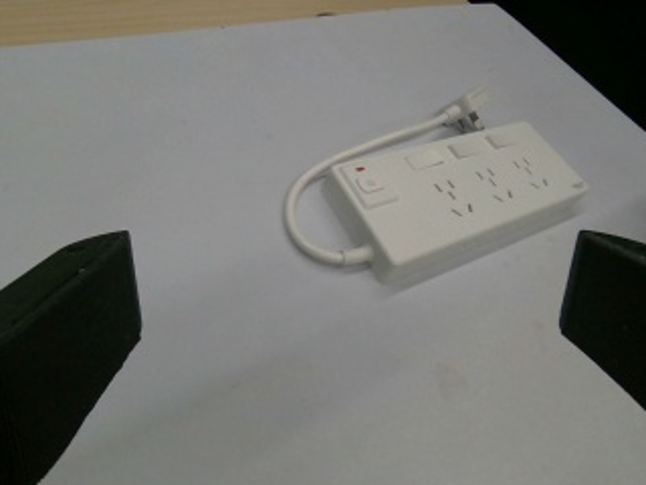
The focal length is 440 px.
[request] Quick check: width of the power strip at (435, 201) in inches? Digits only.
[reply] 3.8
[request] How far away does the power strip at (435, 201) sit from the point where this was shot in inches? Digits only.
[reply] 12.2
